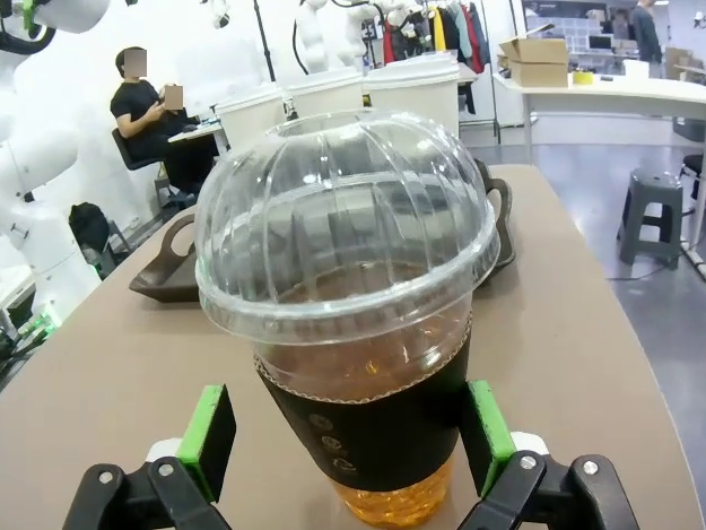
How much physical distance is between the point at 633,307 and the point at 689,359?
36.2 centimetres

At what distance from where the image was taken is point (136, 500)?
0.081 m

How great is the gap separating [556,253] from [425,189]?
1.015 feet

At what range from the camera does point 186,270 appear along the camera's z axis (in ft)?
1.493

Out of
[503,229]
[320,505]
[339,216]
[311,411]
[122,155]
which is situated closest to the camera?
[339,216]

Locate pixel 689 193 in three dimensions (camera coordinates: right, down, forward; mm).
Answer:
(2269, -499, 2060)

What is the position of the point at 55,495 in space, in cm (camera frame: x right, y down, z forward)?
(-21.2, 16.2, 20.1)

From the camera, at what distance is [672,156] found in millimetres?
2837

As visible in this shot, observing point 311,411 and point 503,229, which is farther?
point 503,229

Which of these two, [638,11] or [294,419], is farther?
[638,11]

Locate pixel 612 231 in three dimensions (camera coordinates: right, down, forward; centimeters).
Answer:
(144.9, -19.8, 196.2)

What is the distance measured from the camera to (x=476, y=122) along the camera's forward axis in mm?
3930

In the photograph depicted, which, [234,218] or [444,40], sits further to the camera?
[444,40]

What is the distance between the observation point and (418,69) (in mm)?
318

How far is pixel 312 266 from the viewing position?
0.091m

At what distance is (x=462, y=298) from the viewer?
0.101 metres

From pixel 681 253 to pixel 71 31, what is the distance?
242.9 cm

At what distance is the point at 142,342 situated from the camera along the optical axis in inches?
13.83

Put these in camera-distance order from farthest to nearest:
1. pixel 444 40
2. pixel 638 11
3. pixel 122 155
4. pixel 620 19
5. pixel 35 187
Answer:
pixel 620 19 → pixel 638 11 → pixel 444 40 → pixel 122 155 → pixel 35 187

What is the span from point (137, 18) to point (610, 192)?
3.836 m

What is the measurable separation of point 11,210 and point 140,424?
0.524m

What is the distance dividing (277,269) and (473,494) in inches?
6.38

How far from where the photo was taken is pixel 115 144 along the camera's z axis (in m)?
2.731
